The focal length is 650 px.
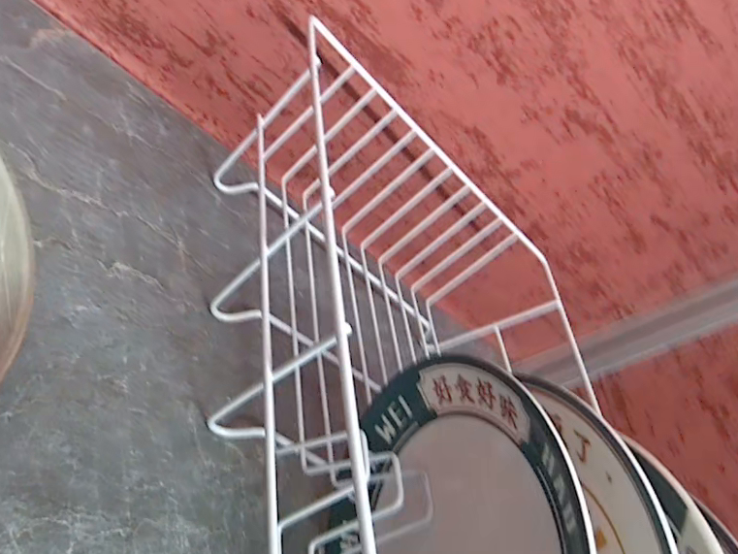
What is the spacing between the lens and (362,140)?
0.518 m

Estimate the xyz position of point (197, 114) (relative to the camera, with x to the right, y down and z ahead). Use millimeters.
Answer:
(-141, -125, 518)

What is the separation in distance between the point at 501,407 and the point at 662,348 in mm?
637

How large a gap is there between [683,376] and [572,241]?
0.234m

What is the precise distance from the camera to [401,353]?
0.601 meters

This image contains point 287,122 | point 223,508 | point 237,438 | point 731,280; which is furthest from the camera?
point 731,280

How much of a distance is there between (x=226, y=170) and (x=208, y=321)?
0.120 metres

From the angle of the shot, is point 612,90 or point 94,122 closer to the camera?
point 94,122

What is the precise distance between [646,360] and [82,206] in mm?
737

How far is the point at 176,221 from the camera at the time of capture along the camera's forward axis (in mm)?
413

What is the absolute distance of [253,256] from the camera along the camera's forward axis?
0.476 metres

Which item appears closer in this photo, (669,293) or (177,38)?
(177,38)

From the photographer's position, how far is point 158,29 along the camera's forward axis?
17.92 inches

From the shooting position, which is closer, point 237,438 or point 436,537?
point 436,537

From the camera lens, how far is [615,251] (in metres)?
0.777

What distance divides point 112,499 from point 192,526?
5.0 centimetres

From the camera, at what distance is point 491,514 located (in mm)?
309

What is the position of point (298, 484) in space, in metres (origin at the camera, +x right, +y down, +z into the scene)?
(-0.046, 0.117, 0.403)

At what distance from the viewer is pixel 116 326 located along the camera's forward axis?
0.329 metres

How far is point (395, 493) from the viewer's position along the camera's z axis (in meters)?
0.362

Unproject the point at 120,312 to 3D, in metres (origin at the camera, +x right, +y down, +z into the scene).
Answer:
(-0.135, 0.019, 0.336)

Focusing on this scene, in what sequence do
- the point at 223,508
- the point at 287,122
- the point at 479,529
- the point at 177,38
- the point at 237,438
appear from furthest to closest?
1. the point at 287,122
2. the point at 177,38
3. the point at 237,438
4. the point at 223,508
5. the point at 479,529

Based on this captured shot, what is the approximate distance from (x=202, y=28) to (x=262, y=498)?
30.7 cm
